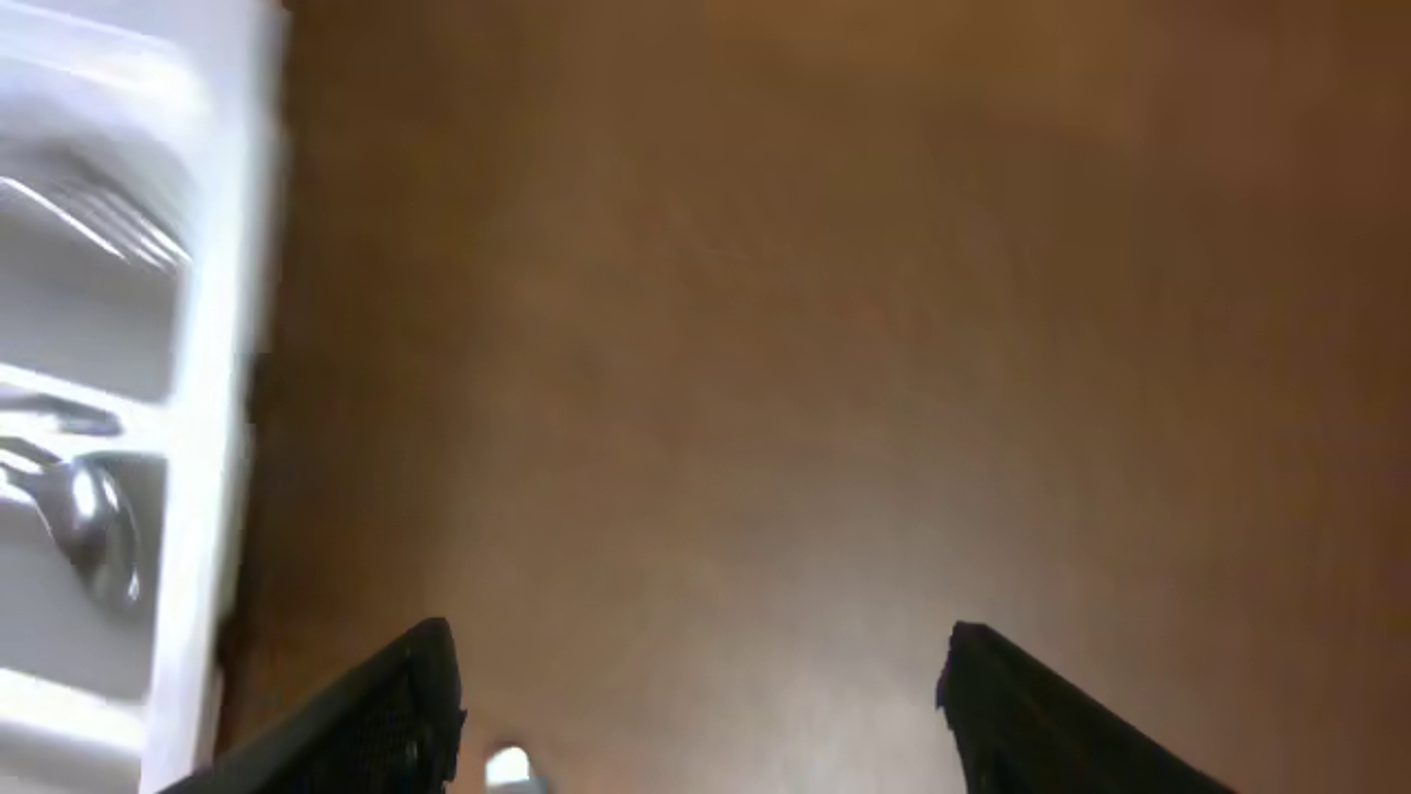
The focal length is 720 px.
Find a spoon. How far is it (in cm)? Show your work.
Location: (71, 488)
Edge pixels: (36, 446), (143, 595)
Apparent size = √((143 - 36)² + (595 - 446)²) = 183 px
True size ≈ 6.8 cm
Distance = focal length · true size / apparent size = 720 · 6.8 / 183 = 26.8 cm
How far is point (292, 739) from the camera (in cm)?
6.2
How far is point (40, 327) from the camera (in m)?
0.254
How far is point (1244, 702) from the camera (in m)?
0.241
